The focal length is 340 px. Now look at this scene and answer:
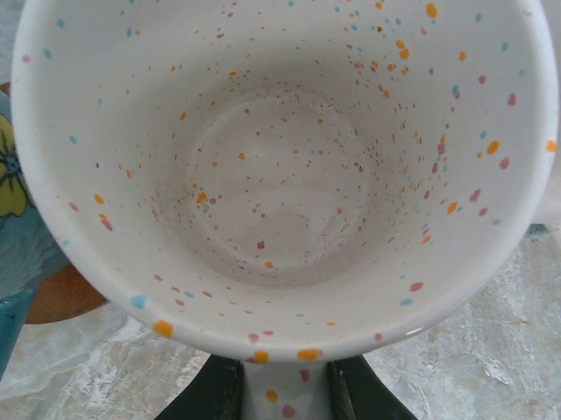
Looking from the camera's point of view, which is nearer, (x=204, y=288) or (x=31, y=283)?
(x=204, y=288)

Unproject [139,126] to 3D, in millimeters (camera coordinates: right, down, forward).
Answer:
(-41, -25, 101)

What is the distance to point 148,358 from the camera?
15.6 centimetres

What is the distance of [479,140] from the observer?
0.230 ft

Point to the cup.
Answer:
(280,192)

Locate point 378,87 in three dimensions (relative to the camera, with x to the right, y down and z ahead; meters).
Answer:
(0.032, -0.040, 0.112)

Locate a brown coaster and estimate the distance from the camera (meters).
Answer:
(62, 297), 0.147 meters

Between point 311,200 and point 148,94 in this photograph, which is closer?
point 148,94

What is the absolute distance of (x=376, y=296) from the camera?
0.214ft

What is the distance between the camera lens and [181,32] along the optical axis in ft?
0.33

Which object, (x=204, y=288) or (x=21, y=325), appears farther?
(x=21, y=325)

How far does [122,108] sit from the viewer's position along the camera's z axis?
90 mm

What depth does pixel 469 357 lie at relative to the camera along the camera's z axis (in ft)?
0.53

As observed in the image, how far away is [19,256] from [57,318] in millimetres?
75

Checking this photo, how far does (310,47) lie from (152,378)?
15.4 cm

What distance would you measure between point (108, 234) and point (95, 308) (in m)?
0.11

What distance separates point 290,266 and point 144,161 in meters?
0.07

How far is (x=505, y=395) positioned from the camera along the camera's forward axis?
0.16 meters

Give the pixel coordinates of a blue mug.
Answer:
[11,174]

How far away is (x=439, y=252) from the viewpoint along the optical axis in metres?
0.07
